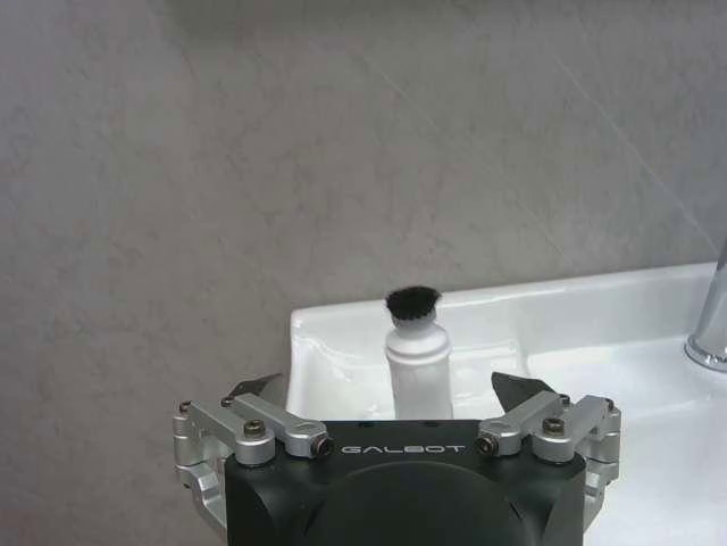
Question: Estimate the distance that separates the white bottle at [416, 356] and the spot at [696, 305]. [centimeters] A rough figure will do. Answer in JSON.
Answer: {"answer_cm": 35}

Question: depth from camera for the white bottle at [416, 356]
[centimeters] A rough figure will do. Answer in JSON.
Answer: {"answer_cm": 25}

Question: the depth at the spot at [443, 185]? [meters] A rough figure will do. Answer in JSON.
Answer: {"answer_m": 0.41}

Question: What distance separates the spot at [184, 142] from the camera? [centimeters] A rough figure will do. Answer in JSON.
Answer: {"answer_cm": 38}

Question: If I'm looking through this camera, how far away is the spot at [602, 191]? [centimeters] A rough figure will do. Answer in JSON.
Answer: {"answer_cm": 42}

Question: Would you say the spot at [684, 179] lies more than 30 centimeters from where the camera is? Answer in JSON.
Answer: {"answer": true}

